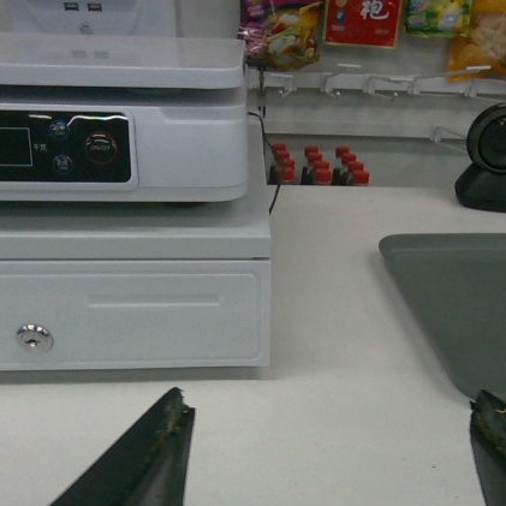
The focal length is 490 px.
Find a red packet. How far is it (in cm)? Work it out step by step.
Pixel: (356, 23)
Opposite edges: (326, 19), (398, 24)
Size in pixels = √((398 - 326)² + (24 - 19)²) = 72 px
Actual size ≈ 14.6 cm
Distance from the camera = focal length · actual size / size in pixels = 490 · 14.6 / 72 = 99.4 cm
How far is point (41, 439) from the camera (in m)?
0.28
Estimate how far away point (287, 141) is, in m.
1.13
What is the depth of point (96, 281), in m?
0.29
